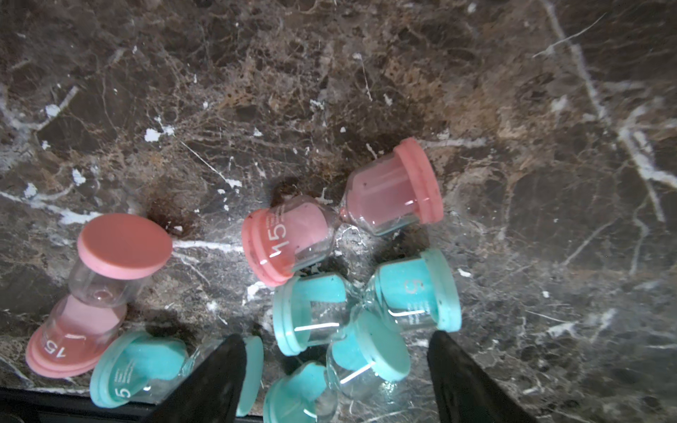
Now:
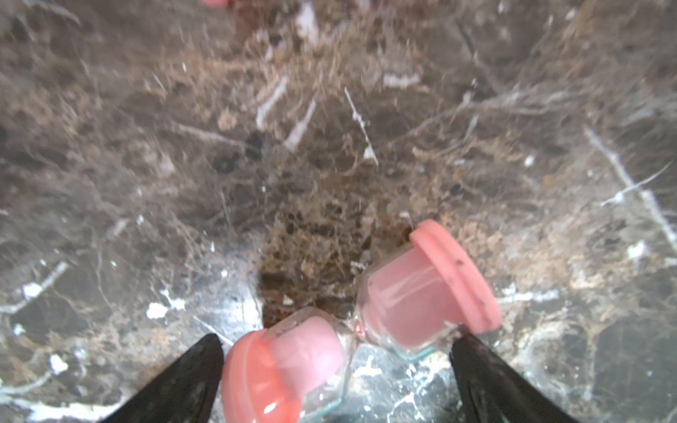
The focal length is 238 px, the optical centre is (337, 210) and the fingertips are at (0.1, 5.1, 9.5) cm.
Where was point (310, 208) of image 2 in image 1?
[276, 45]
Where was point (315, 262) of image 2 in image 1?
[280, 98]
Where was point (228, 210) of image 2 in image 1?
[207, 44]
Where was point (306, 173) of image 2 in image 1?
[273, 10]
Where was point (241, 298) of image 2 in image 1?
[219, 128]
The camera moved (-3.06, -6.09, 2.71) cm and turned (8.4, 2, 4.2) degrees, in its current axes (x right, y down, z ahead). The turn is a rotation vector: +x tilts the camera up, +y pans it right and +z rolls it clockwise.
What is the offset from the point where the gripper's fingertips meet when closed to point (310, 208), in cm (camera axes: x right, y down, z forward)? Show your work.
Same point in image 1: (276, 45)
Lens distortion: small, but non-square pixels can throw off triangulation
Depth by eye ≈ 11.3 cm
Right of the camera = (x - centre x) × depth / focal length = (310 - 337) × 11.3 / 238 = -1.3 cm
Down from the camera = (y - centre y) × depth / focal length = (208 - 210) × 11.3 / 238 = -0.1 cm
Offset = (right, down, depth) - fingertips = (-1.3, -0.1, 11.3) - (0.1, 5.1, 9.5) = (-1.4, -5.2, 1.8) cm
Is that point where the fingertips would close? no
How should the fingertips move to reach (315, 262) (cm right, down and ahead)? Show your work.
Same point in image 1: (280, 98)
Lens distortion: small, but non-square pixels can throw off triangulation
Depth by eye ≈ 11.7 cm
Right of the camera ≈ -1.1 cm
Down from the camera ≈ 2.4 cm
Offset = (right, down, depth) - fingertips = (-1.1, 2.4, 11.7) - (0.1, 5.1, 9.5) = (-1.2, -2.7, 2.2) cm
Is that point where the fingertips would close? no
